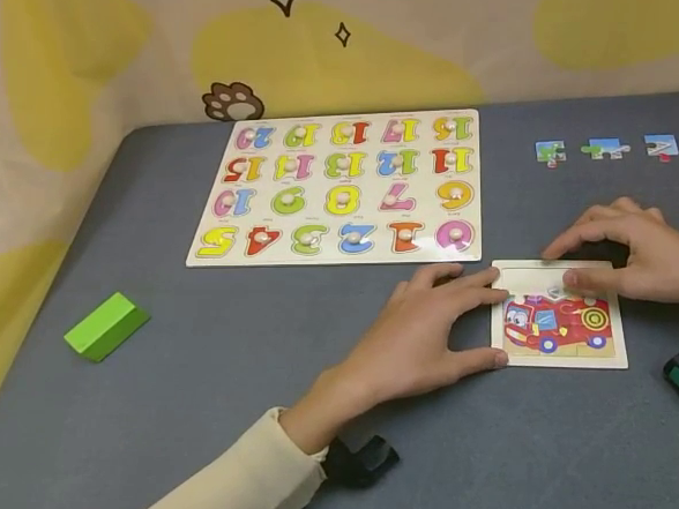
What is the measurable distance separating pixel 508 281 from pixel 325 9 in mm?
346

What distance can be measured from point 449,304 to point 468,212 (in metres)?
0.15

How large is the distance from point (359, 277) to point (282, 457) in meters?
0.20

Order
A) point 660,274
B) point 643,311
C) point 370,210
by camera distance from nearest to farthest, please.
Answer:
point 660,274 → point 643,311 → point 370,210

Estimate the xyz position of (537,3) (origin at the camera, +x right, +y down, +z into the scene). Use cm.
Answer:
(18.8, -26.6, 48.1)

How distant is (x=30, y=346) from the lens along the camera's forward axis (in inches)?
23.22

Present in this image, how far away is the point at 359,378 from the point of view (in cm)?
39.4

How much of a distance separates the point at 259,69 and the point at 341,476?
0.47m

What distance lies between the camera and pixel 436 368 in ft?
1.33

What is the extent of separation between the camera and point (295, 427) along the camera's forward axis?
385 millimetres

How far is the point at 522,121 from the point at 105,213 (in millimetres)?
486

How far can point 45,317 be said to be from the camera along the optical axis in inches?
23.91

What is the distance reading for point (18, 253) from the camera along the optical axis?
1.831 feet

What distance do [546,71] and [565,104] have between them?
5.8cm

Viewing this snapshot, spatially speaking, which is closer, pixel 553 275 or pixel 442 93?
pixel 553 275

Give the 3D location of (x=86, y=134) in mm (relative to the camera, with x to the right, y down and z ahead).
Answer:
(-263, -143, 614)

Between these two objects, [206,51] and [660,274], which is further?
[206,51]

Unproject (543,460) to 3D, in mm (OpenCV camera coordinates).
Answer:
(154, 173, 408)

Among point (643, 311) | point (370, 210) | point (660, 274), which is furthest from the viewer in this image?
point (370, 210)

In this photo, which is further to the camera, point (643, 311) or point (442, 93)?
point (442, 93)

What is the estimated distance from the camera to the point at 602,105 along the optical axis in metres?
0.57

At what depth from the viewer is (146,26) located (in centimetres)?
59.6

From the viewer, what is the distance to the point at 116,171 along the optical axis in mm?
700
